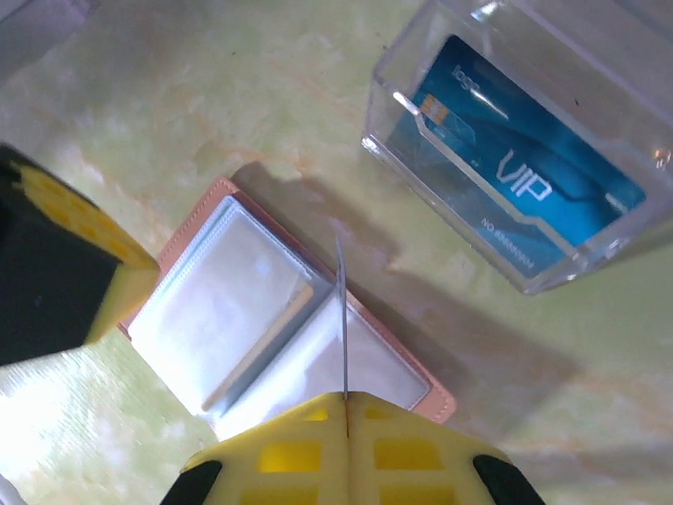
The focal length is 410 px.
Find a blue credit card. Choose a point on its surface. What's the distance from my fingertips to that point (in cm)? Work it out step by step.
Where the fingertips would meet: pixel (347, 413), depth ≈ 9.3 cm
Blue credit card: pixel (527, 155), depth ≈ 14.4 cm
Ahead = object depth - fingertip depth = 14.4 - 9.3 = 5.1 cm
Right of the fingertips ≈ 6.5 cm
Down from the fingertips ≈ -7.1 cm
Distance = sqrt(ahead^2 + right^2 + down^2) = sqrt(5.1^2 + 6.5^2 + (-7.1)^2) = 10.9 cm
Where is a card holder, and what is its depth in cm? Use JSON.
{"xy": [237, 328], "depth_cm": 19.6}
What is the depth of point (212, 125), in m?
0.22
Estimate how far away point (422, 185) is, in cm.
19.0
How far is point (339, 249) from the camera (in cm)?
20.0
